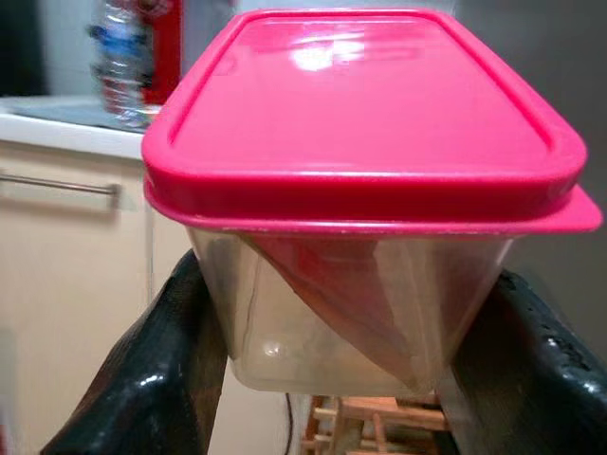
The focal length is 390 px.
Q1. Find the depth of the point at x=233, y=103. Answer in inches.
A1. Approximately 2.6 inches.

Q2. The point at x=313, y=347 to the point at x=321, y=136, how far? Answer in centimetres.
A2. My estimate is 4.7 centimetres.

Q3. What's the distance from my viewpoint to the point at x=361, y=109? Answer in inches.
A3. That's 2.5 inches.

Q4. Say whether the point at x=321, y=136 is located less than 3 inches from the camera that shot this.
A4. yes

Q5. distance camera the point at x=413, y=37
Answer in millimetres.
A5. I'd say 90 millimetres.

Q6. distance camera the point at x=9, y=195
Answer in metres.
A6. It's about 0.560 metres away.

